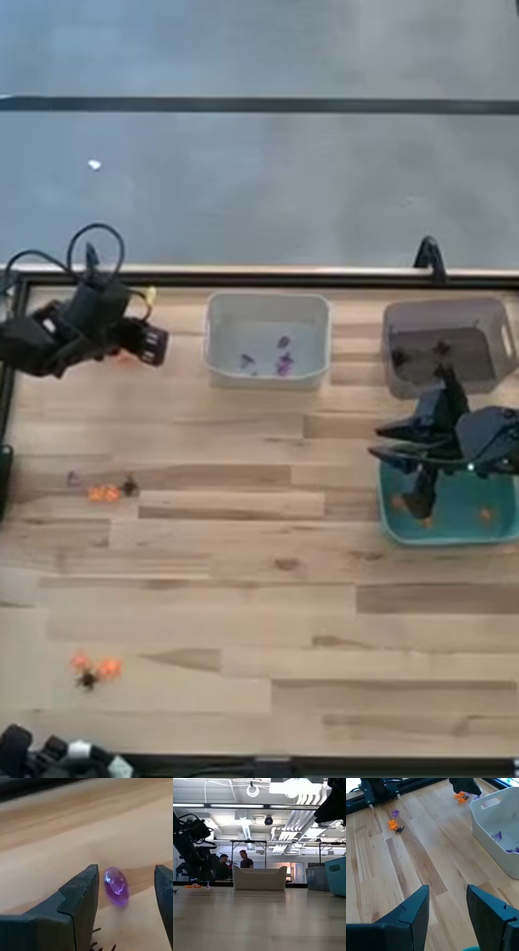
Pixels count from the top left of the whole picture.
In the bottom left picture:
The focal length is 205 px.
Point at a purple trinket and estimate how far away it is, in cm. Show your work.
Pixel: (116, 886)
Endpoints: (110, 867), (122, 906)
Size in the image = √((122 - 110)² + (906 - 867)²) = 41 px
Actual size ≈ 2.6 cm
Distance from the camera = focal length · actual size / size in the image = 205 · 2.6 / 41 = 13.0 cm
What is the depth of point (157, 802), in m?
0.16
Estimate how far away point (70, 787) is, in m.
0.16
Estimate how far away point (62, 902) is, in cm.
6.5
